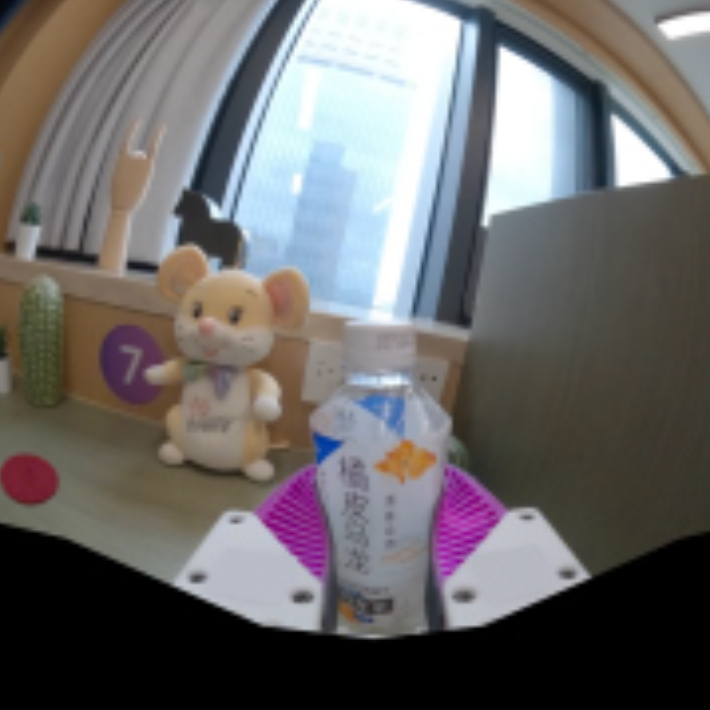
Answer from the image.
which of point [283, 339] and point [105, 152] does the camera see from farther away
A. point [105, 152] B. point [283, 339]
Answer:
A
How far is point [105, 152] from point [204, 481]?
A. 407 millimeters B. 793 millimeters
Answer:
B
Is point [462, 561] nearer the camera than point [422, 481] is?
A. No B. Yes
Answer:
B
Camera distance of point [200, 259]?
A. 186 millimeters B. 373 millimeters C. 745 millimeters D. 93 millimeters
Answer:
B
How much farther into the scene does point [204, 481] lie than point [620, 450]?
A. 140 millimeters B. 98 millimeters
Answer:
A
